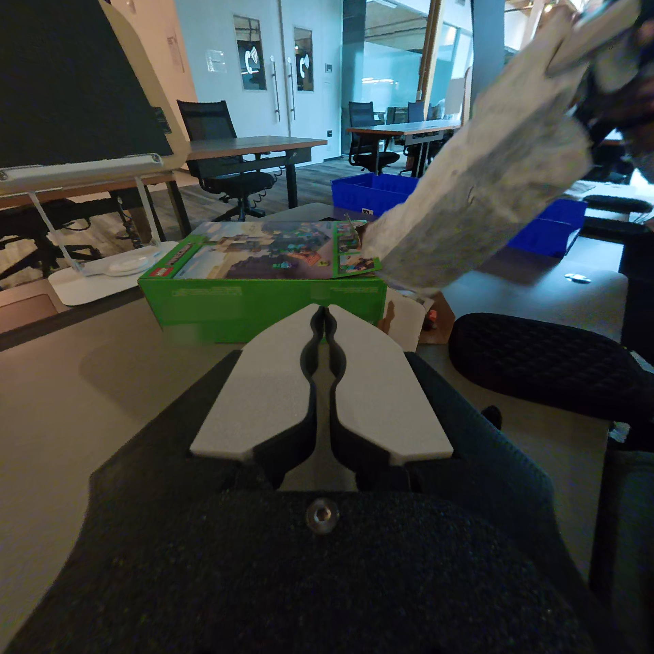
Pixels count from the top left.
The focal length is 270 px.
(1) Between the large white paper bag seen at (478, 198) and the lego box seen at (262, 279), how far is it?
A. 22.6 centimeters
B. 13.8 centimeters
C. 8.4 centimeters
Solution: A. 22.6 centimeters
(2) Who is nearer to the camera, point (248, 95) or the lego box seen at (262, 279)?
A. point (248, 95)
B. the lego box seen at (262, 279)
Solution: B. the lego box seen at (262, 279)
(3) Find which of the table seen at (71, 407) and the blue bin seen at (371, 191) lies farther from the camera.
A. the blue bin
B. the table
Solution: A. the blue bin
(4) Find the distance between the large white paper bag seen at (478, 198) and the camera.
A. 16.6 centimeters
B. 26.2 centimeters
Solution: B. 26.2 centimeters
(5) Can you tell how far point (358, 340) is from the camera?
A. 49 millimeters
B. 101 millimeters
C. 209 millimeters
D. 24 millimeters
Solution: B. 101 millimeters
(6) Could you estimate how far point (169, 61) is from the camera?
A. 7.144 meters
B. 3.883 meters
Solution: B. 3.883 meters
